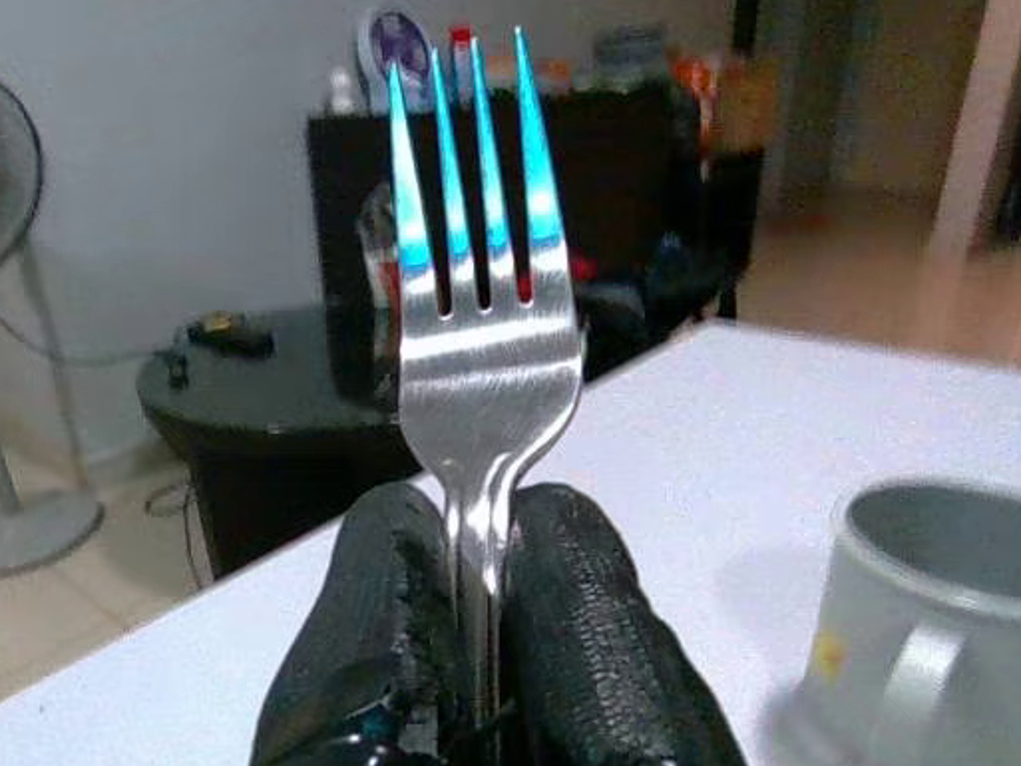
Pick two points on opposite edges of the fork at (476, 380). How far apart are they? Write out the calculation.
True size: about 2.5 cm
Endpoints: (400, 383), (579, 377)
Size in pixels = sqrt((579 - 400)^2 + (383 - 377)^2) = 179 px
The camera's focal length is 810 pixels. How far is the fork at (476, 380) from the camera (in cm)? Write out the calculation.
Distance = focal length * true size / size in pixels = 810 * 2.5 / 179 = 11.3 cm
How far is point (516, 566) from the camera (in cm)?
7.9
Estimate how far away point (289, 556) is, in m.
0.441
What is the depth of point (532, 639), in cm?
6.9
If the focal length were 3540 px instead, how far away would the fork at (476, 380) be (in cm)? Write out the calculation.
Distance = focal length * true size / size in pixels = 3540 * 2.5 / 179 = 49.4 cm
